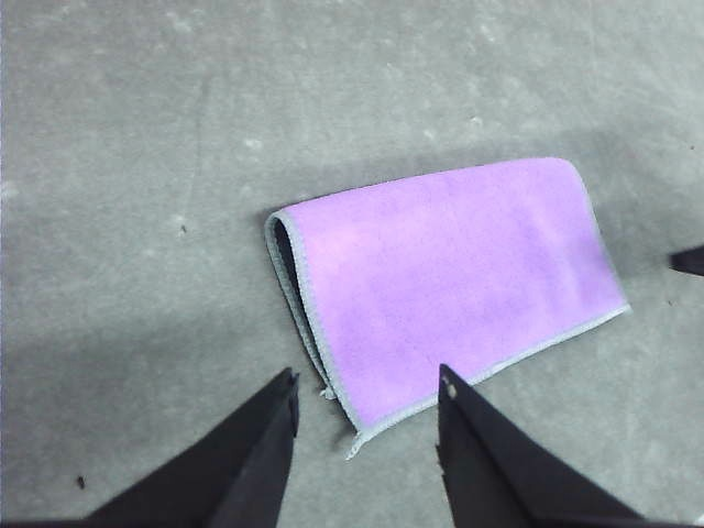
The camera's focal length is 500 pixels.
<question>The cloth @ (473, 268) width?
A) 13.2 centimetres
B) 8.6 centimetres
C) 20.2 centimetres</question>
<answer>A)</answer>
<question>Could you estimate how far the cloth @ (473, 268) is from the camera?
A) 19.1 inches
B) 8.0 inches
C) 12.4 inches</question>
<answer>C)</answer>
